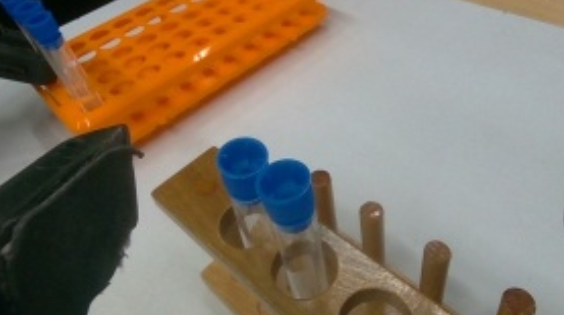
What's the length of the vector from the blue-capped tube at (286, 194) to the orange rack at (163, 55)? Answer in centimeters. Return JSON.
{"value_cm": 24}
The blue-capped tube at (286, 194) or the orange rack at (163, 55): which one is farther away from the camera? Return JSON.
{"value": "orange rack"}
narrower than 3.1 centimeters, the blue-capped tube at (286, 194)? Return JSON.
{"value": true}
